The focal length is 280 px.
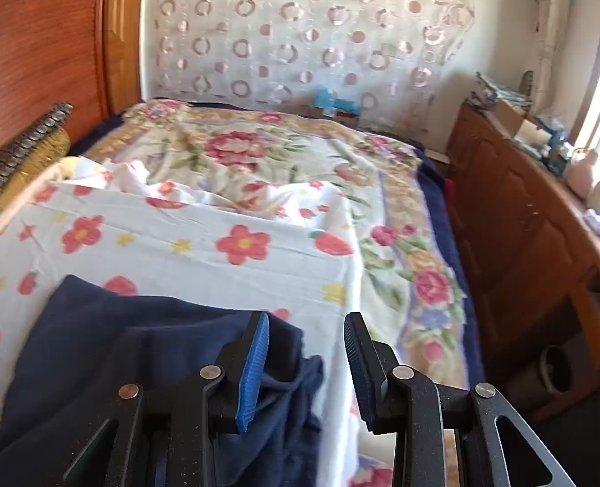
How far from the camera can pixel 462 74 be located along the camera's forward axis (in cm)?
138.8

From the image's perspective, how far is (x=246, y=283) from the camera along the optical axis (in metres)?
0.263

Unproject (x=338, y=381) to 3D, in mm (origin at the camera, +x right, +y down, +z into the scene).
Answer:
(30, 112, 206)

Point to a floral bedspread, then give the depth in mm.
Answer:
(263,156), 955 mm

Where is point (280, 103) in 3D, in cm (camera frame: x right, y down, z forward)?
(-14.1, -97.6, 178.3)

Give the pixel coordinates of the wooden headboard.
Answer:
(38, 48)

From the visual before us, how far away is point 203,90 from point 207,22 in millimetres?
534

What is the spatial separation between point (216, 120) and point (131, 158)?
44.7cm

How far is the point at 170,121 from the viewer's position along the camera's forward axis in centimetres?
106.9

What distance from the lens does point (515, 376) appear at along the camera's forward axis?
76.8 centimetres

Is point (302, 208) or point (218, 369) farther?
point (302, 208)

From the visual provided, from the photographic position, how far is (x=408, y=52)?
53.92 inches

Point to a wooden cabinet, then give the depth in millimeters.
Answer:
(547,250), 761 millimeters

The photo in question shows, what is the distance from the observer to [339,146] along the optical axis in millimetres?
1071

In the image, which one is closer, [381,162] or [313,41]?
[381,162]

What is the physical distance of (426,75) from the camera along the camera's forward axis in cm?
144.5

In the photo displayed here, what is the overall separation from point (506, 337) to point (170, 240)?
4.081 ft

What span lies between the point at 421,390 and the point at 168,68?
231.0 centimetres

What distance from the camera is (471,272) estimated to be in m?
1.275

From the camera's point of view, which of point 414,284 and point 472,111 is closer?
point 414,284
